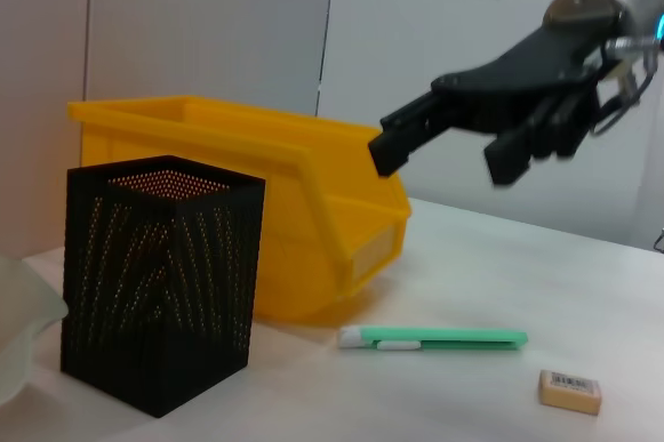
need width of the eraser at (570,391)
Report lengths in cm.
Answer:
1.9 cm
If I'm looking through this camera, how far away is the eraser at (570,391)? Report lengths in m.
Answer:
0.390 m
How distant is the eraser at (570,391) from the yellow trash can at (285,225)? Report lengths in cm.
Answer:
19.2 cm
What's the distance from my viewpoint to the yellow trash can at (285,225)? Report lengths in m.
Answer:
0.439 m
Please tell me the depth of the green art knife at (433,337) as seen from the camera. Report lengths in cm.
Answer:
43.9 cm
